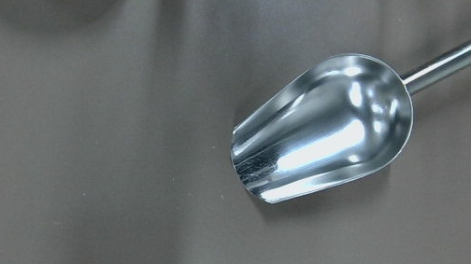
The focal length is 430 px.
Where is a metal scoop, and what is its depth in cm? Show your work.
Position in the image: (339, 123)
Opposite edges: (350, 54), (399, 151)
Size in pixels = √((399 - 350)² + (151 - 54)²) = 109 px
True size ≈ 8.6 cm
Depth = focal length × true size / size in pixels = 430 × 8.6 / 109 = 33.9 cm
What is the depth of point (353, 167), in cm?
34.6
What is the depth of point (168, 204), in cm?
36.3
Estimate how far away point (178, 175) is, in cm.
36.5
